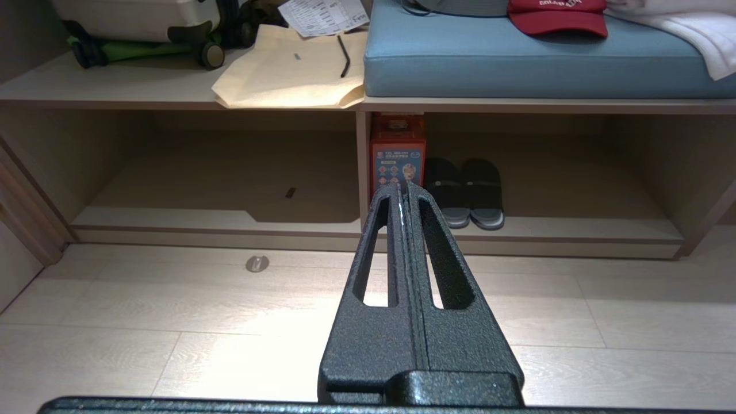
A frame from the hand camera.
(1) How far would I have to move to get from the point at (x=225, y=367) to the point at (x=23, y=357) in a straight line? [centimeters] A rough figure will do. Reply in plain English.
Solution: Measured point to point, the point at (x=225, y=367) and the point at (x=23, y=357) are 45 cm apart.
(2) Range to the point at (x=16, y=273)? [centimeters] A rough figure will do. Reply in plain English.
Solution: The distance from the camera to the point at (x=16, y=273) is 91 cm.
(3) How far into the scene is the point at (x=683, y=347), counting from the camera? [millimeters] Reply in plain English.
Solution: In camera coordinates, the point at (x=683, y=347) has a depth of 787 mm.
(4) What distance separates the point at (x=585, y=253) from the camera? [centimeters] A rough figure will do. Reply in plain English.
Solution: The depth of the point at (x=585, y=253) is 96 cm.
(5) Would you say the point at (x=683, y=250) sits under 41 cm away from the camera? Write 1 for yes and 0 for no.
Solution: 0
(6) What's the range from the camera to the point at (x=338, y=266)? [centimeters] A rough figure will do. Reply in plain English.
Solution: The point at (x=338, y=266) appears at a camera distance of 96 cm.
